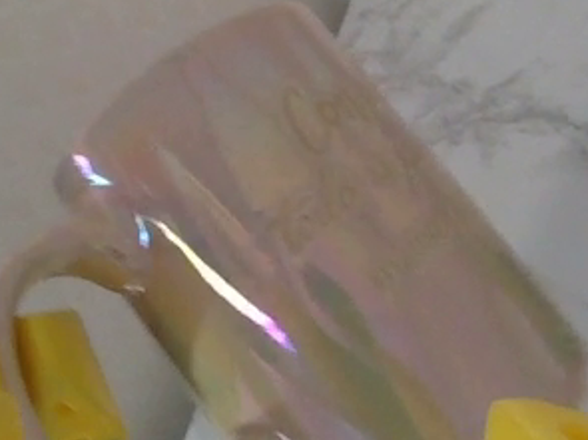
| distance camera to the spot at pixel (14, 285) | 16 cm. |
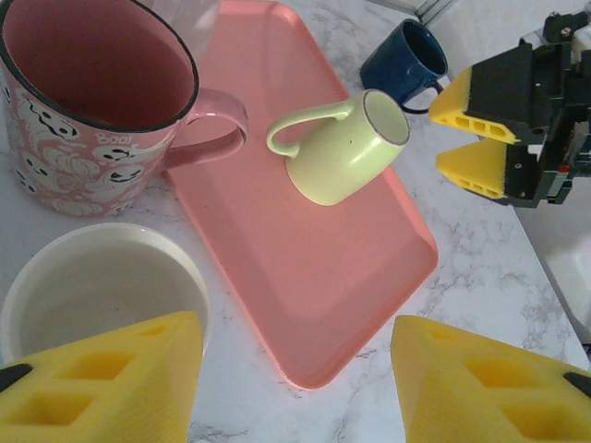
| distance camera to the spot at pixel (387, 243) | 41 cm. |
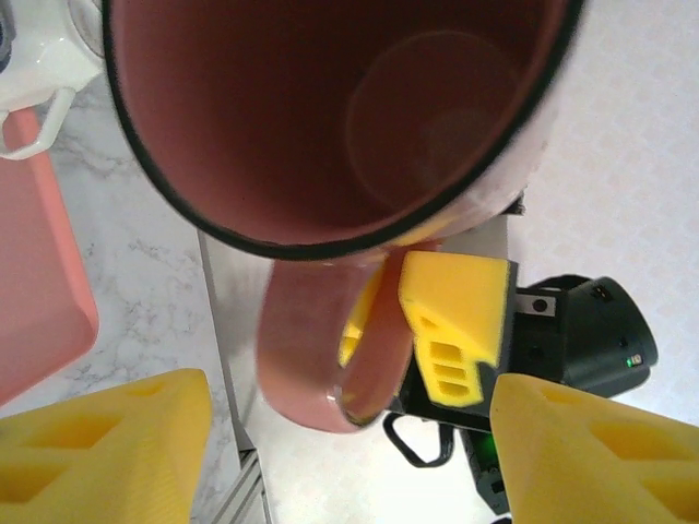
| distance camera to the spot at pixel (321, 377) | 8 cm. |
